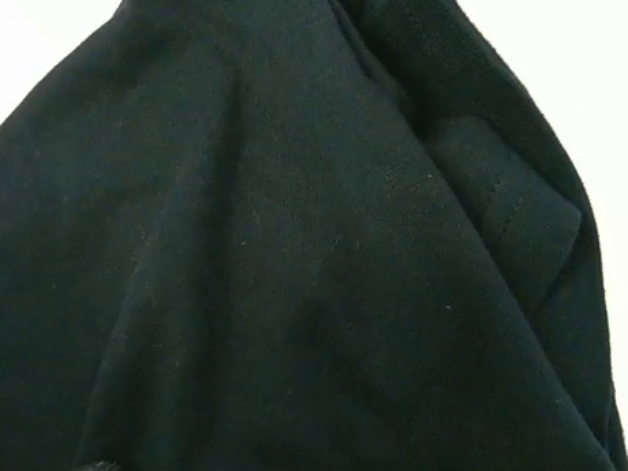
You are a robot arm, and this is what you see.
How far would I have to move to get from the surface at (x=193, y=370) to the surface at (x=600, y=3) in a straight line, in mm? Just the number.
169

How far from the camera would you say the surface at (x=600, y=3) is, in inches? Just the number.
7.0

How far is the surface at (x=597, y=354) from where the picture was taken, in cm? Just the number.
12.3

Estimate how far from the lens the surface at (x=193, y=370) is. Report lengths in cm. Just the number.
13.1

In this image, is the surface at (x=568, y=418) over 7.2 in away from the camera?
nope

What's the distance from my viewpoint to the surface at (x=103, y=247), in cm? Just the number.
14.8

